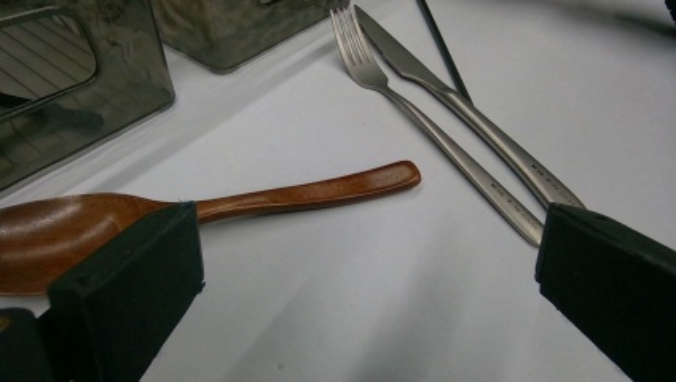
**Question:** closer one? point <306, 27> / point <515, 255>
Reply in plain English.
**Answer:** Point <515, 255> is closer to the camera.

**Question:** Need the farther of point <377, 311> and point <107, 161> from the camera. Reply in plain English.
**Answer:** Point <107, 161>, by depth.

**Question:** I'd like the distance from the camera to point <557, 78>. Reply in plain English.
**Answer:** I'd say 0.26 m.

